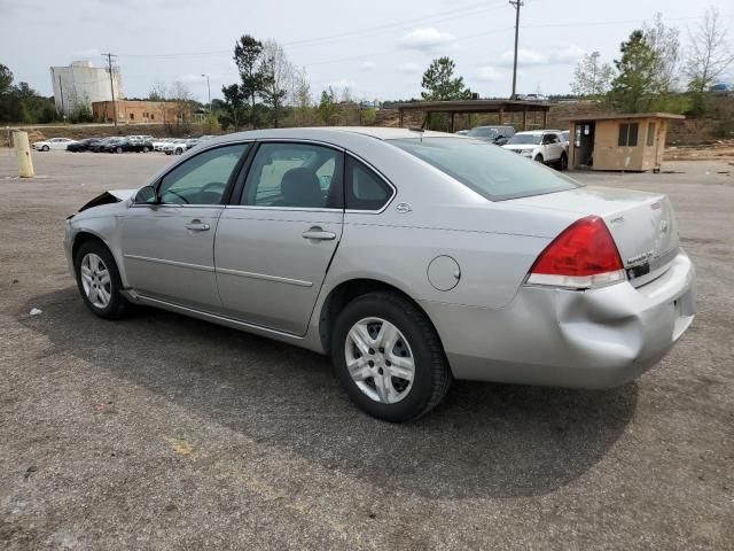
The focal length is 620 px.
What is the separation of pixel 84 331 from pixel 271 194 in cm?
217

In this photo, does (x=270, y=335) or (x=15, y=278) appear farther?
(x=15, y=278)

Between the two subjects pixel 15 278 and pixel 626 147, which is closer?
pixel 15 278

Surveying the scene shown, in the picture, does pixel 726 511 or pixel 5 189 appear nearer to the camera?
pixel 726 511

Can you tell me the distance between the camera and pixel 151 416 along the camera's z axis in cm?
348

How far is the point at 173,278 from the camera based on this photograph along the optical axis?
443cm

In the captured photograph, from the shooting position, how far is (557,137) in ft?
84.4

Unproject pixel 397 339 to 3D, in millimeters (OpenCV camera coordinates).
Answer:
(159, 334, 3238)

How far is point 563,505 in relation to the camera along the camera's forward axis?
2.65 metres

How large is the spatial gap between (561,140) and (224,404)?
2502 cm

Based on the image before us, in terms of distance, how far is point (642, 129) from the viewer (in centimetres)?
2283

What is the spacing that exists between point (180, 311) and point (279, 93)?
76.0 m

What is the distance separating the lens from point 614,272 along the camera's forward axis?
2805 mm

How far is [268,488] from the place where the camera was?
110 inches

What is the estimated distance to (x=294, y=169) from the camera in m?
3.87

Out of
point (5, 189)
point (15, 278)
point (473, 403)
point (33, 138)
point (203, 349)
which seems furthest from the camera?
point (33, 138)

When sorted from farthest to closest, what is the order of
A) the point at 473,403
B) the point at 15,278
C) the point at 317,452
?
the point at 15,278
the point at 473,403
the point at 317,452

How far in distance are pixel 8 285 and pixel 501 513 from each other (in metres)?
5.89

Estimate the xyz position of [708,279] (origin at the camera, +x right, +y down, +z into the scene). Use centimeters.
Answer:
(357, 4, 645)

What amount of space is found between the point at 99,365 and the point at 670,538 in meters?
3.54

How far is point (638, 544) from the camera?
2402mm

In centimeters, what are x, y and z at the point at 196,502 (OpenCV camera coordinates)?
(-74, 99, 269)

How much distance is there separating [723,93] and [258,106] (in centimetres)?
5119
